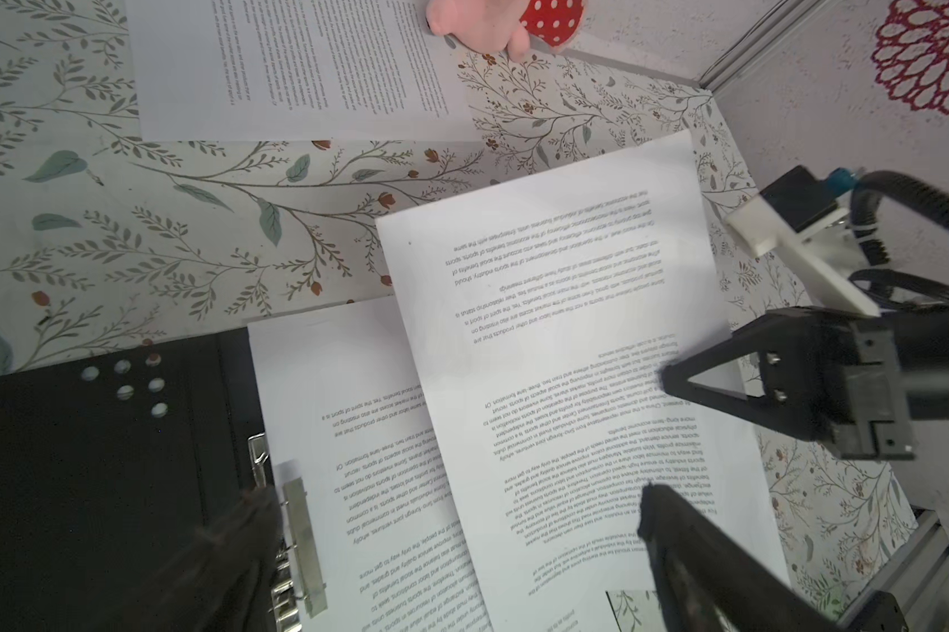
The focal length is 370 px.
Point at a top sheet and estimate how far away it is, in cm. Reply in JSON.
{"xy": [284, 49], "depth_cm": 35.4}
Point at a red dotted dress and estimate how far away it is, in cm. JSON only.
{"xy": [553, 14], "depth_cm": 43.6}
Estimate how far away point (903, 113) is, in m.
0.546
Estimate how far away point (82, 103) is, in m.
0.270
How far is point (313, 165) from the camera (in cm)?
32.6
